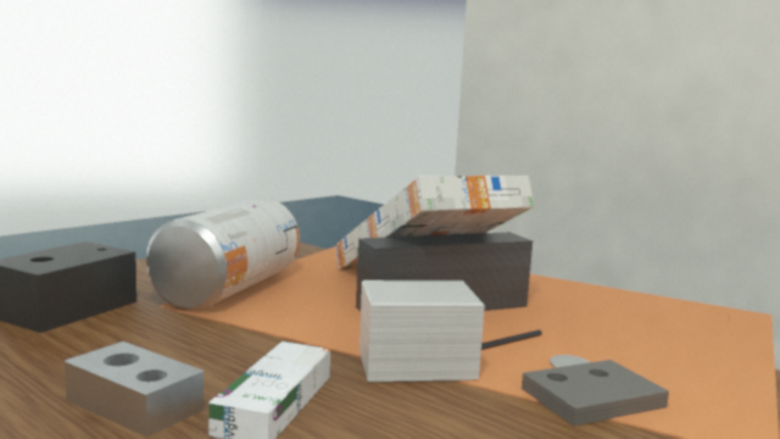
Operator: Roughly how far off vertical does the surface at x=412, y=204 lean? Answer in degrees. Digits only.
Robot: 0
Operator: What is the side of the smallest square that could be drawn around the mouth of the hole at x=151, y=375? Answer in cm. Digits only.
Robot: 1.5
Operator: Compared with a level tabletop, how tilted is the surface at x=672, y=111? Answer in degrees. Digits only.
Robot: 90
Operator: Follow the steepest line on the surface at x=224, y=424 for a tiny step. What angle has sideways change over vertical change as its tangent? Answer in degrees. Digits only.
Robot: 0
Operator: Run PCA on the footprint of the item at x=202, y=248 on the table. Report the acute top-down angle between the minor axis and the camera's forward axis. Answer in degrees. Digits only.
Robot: 71
